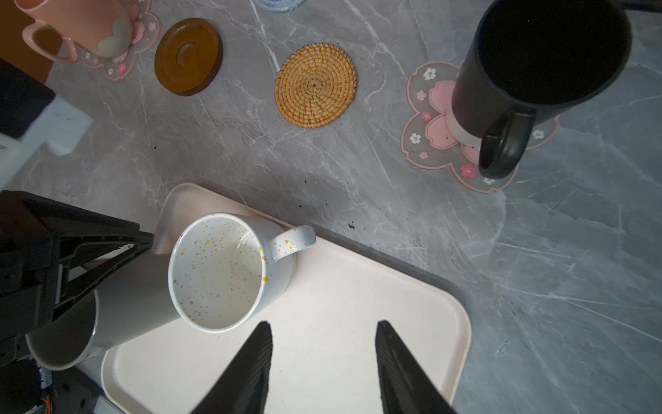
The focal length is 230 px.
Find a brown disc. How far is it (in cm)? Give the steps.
Pixel: (189, 50)
Edge pixels: (167, 88), (210, 24)
Size in pixels = sqrt((210 - 167)**2 + (88 - 24)**2) = 77 px
Physical size ~ 10.7 cm
Distance from the camera = focal length * physical size / size in pixels = 230 * 10.7 / 77 = 32.0 cm
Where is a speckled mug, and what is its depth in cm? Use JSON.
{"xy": [231, 268], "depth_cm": 27.1}
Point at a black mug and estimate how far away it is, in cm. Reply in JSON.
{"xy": [548, 53], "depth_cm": 19.4}
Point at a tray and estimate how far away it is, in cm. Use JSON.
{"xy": [159, 373], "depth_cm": 29.0}
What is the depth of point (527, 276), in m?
0.23
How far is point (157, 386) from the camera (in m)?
0.29
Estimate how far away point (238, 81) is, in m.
0.33
